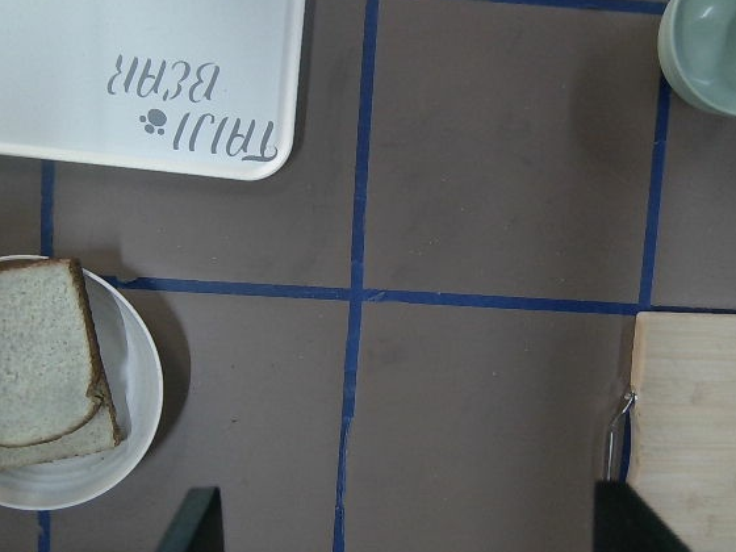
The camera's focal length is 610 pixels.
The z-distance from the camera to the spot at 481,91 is 0.48 m.
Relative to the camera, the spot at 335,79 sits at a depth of 0.47 m.
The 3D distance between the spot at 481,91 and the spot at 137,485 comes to 0.42 m.
